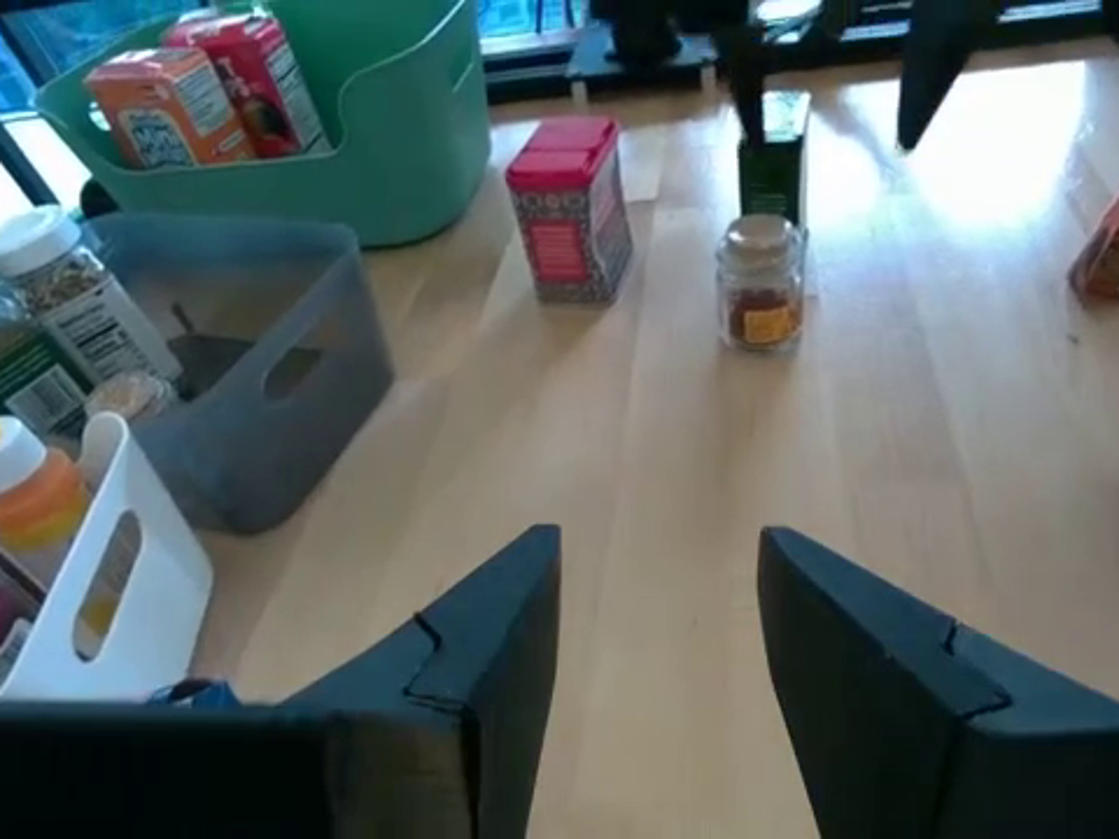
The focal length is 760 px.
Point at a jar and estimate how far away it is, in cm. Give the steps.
Pixel: (758, 257)
Opposite edges: (757, 215), (763, 350)
Apparent size = √((763 − 757)² + (350 − 215)²) = 135 px
True size ≈ 6.4 cm
Distance from the camera = focal length × true size / apparent size = 760 × 6.4 / 135 = 36.0 cm
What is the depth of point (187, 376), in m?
0.430
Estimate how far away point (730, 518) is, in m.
0.307
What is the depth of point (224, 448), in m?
0.312
